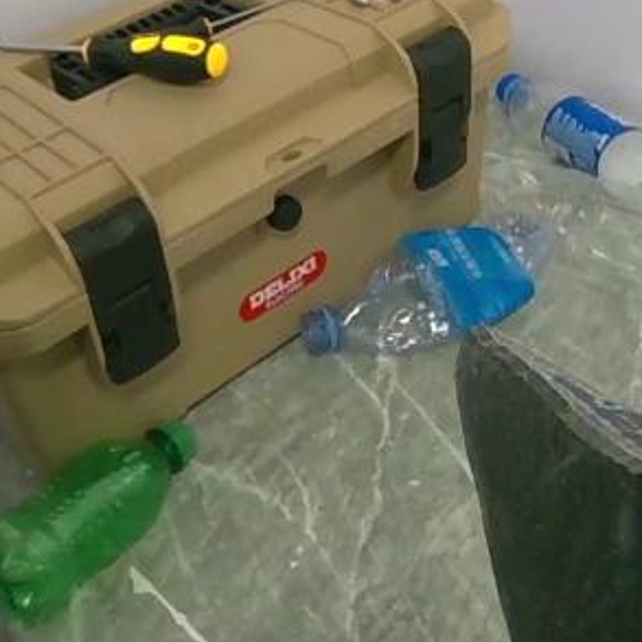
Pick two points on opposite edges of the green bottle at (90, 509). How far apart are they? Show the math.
Real size: about 6.2 cm
Edge pixels: (62, 470), (122, 554)
Apparent size = sqrt((122 - 62)^2 + (554 - 470)^2) = 103 px
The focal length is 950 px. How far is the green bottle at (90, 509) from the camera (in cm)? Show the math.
Depth = focal length * real size / apparent size = 950 * 6.2 / 103 = 57.2 cm
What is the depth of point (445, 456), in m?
0.602
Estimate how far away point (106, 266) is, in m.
0.508
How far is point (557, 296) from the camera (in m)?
0.700
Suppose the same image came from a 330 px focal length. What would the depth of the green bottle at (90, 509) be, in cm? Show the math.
Depth = focal length * real size / apparent size = 330 * 6.2 / 103 = 19.9 cm
